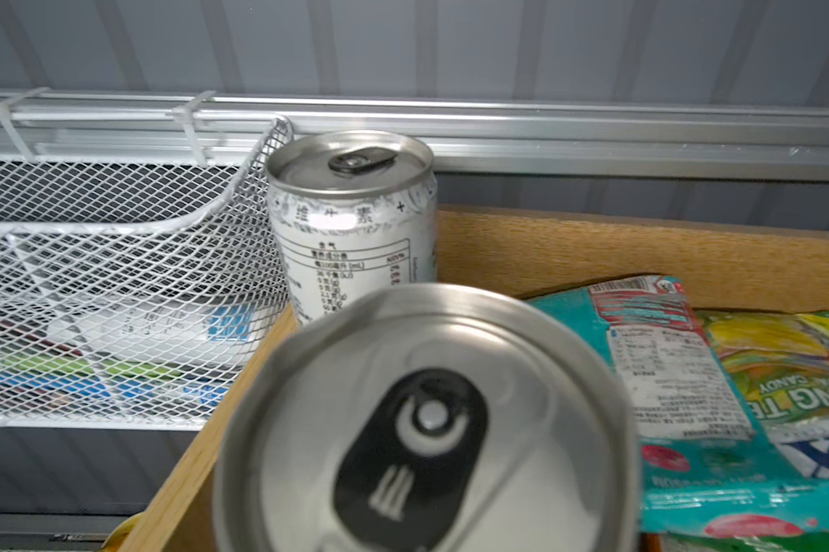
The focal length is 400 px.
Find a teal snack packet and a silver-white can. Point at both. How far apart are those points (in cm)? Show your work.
Teal snack packet: pixel (721, 484), depth: about 14.0 cm
Silver-white can: pixel (352, 192), depth: about 11.2 cm
Gap in the image plane: about 15.4 cm
Depth gap = 14.0 - 11.2 = 2.8 cm
Total distance = sqrt(gap in the image plane^2 + depth gap^2) = sqrt(15.4^2 + 2.8^2) = 15.7 cm
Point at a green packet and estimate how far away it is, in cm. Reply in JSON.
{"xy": [780, 369], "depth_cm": 19.5}
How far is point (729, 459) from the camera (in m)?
0.160
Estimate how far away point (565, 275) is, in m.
0.267
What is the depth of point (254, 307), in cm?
20.1
